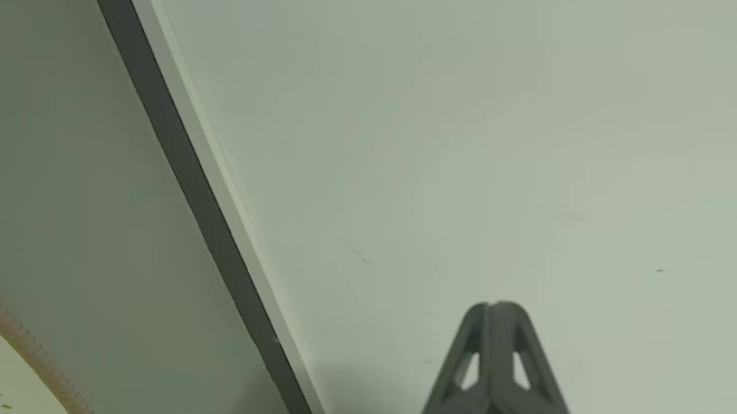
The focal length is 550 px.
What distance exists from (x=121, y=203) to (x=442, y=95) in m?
0.388

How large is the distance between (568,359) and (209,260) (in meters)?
0.517

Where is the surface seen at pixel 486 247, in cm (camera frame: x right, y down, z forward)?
(14.6, 4.8, 66.5)

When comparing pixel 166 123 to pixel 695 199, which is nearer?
pixel 695 199

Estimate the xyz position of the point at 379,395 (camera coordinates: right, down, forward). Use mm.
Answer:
(14, 284, 803)

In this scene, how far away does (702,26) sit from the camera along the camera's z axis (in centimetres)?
51.2

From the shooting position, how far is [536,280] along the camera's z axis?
0.666 meters

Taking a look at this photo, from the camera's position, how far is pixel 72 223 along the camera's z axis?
62.7 cm

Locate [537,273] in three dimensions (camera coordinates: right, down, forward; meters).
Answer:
(0.213, 0.082, 0.661)

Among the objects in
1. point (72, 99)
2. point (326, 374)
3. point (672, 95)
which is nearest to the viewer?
point (672, 95)

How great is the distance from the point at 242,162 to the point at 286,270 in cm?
14.8

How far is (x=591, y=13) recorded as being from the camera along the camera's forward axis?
53.9cm

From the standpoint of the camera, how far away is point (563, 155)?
1.963 feet

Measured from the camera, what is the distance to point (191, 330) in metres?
0.760

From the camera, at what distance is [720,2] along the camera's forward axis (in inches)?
19.66

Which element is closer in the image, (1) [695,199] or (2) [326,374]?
(1) [695,199]

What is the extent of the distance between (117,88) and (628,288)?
653 mm

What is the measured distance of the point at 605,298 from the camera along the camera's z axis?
0.652 metres

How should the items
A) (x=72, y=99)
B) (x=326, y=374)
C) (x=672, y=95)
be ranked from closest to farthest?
(x=672, y=95), (x=72, y=99), (x=326, y=374)

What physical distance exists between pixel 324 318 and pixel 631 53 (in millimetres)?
506

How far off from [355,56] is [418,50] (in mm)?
66

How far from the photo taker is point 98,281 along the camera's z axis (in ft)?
2.114

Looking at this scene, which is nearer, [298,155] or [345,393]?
[298,155]
